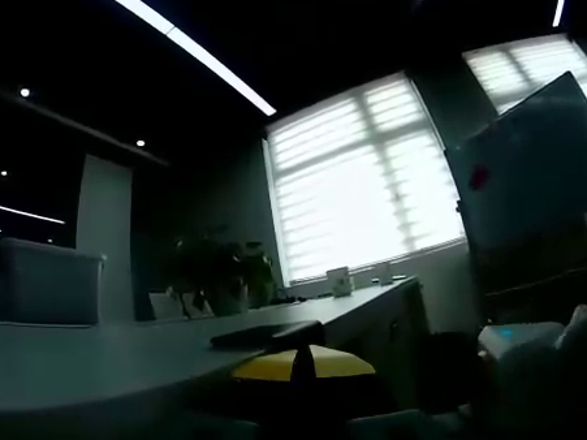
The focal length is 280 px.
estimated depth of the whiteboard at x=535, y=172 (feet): 2.7
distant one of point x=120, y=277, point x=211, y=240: point x=120, y=277
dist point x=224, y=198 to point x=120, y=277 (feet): 5.0
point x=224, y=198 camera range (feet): 9.6
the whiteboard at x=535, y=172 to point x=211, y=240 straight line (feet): 4.4
